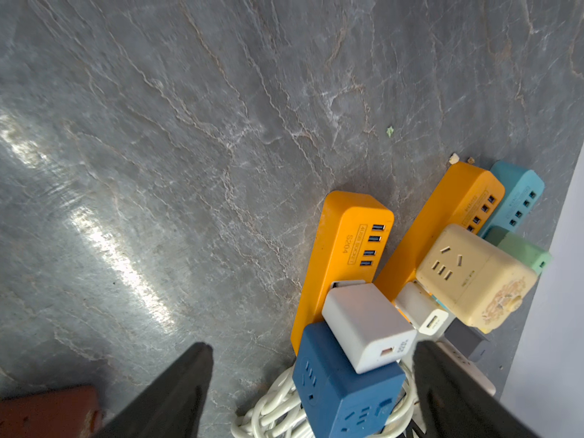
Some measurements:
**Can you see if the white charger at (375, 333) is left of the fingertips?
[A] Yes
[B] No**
[B] No

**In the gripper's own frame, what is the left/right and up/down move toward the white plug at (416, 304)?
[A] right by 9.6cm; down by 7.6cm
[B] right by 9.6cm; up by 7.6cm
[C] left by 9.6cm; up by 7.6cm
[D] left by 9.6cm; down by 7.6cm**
[A] right by 9.6cm; down by 7.6cm

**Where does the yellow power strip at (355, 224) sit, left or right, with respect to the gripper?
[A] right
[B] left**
[A] right

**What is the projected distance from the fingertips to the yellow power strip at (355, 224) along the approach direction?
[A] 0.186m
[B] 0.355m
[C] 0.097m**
[C] 0.097m

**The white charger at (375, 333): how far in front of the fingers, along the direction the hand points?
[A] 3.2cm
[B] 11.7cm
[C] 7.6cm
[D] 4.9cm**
[D] 4.9cm

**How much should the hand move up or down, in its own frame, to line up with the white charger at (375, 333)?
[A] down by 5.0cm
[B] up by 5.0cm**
[A] down by 5.0cm

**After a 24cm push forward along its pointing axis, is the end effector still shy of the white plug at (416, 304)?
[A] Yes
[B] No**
[B] No

